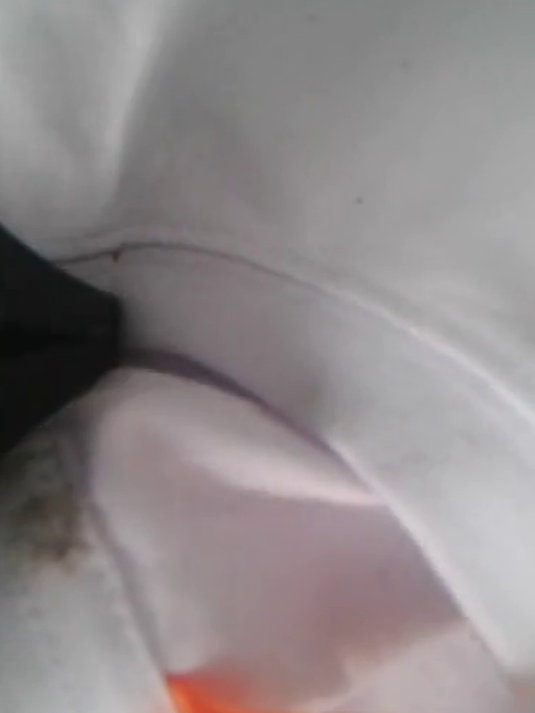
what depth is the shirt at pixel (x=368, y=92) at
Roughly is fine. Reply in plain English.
It's roughly 4 inches from the lens.
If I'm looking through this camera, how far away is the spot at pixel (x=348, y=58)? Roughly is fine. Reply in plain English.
Depth: 4 inches.
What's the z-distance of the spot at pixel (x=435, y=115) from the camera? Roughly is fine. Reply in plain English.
About 4 inches from the camera.
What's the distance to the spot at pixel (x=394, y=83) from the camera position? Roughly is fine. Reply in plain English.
Roughly 4 inches.
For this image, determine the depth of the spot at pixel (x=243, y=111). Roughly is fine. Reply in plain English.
Its depth is about 4 inches.
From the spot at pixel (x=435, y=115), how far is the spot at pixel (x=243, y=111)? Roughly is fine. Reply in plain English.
About 1 inch, straight-line.
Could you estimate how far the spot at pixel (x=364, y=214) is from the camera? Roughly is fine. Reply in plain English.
I'd say 4 inches.
